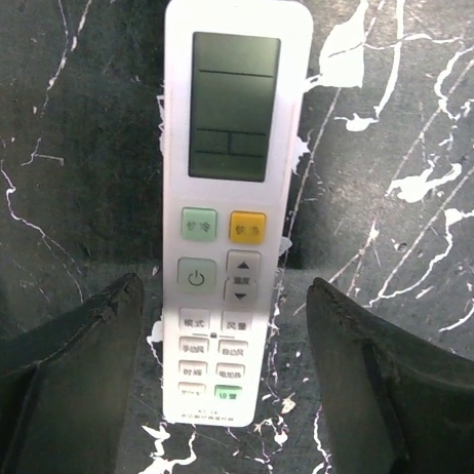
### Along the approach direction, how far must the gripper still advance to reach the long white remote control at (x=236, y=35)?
~0.9 in

